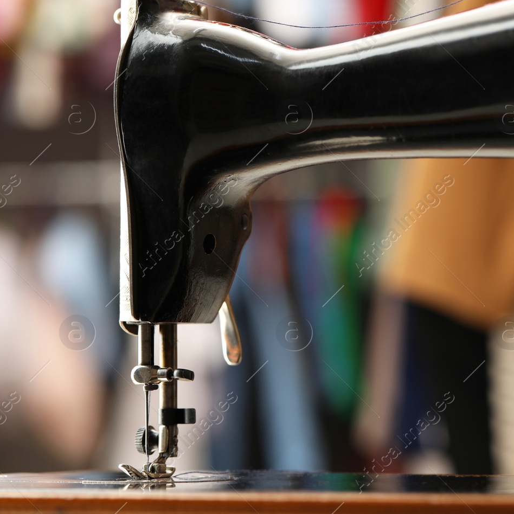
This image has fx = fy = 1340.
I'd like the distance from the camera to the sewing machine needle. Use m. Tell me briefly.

Maybe 0.532 m.

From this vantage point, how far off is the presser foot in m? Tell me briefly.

0.528 m, roughly.

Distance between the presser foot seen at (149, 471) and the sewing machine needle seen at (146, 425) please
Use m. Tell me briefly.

They're about 0.018 m apart.

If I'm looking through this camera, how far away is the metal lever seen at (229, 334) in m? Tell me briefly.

I'd say 0.573 m.

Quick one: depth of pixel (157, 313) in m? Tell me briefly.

It's roughly 0.526 m from the lens.

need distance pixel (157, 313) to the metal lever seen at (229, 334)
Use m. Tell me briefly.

The distance is about 0.053 m.

